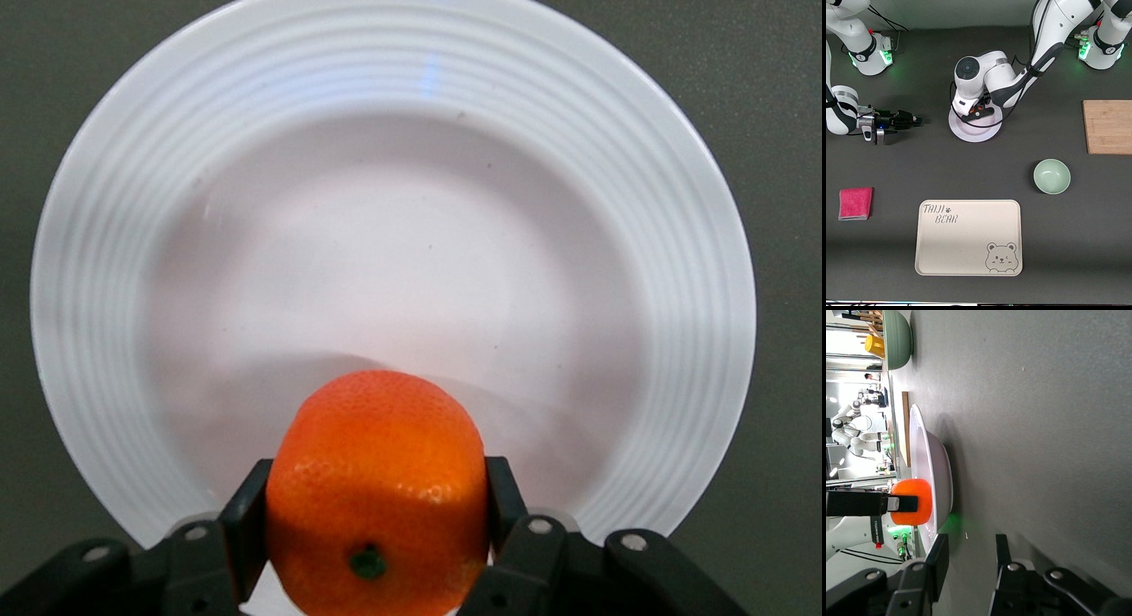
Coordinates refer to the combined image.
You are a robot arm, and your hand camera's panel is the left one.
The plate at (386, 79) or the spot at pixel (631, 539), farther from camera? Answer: The plate at (386, 79)
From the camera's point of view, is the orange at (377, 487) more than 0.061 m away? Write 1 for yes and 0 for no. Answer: 1
